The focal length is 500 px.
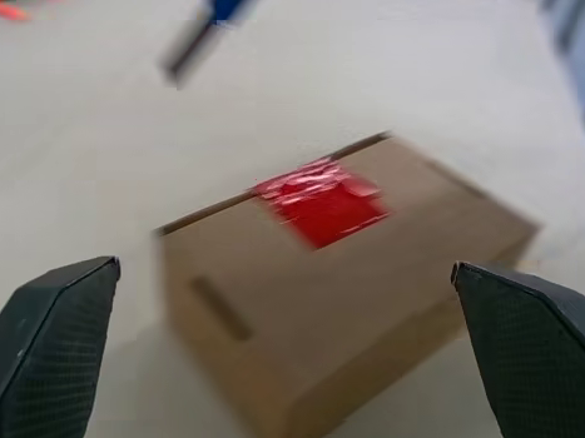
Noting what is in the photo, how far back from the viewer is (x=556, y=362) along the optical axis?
0.07 metres

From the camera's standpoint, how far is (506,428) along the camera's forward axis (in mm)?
82

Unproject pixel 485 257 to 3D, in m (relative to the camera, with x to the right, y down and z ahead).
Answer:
(0.071, 0.014, 0.187)

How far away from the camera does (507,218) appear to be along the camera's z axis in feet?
0.67

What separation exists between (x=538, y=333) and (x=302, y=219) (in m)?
0.12

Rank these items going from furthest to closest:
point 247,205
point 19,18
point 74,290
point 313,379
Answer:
point 19,18 > point 247,205 > point 313,379 > point 74,290

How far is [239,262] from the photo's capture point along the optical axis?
0.579 ft

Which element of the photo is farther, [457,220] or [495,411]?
[457,220]

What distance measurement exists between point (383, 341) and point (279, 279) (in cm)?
4.0

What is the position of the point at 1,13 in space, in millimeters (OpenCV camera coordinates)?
(-300, -214, 488)

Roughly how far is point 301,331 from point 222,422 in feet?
0.20

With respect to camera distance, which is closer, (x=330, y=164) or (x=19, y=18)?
(x=330, y=164)

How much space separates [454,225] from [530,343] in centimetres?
12.4

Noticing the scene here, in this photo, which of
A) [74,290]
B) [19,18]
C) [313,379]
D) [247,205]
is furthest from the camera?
[19,18]

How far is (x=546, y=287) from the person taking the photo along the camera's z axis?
0.08 meters

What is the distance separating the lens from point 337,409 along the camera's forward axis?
0.568ft

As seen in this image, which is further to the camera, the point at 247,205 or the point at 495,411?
the point at 247,205

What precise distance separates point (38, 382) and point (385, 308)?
0.401ft

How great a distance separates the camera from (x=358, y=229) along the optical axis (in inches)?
7.59

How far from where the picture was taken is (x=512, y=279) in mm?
86

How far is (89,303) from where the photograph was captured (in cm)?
8.0

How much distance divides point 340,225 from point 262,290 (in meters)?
0.04

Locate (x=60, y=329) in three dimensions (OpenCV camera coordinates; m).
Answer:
(-0.034, 0.016, 0.068)
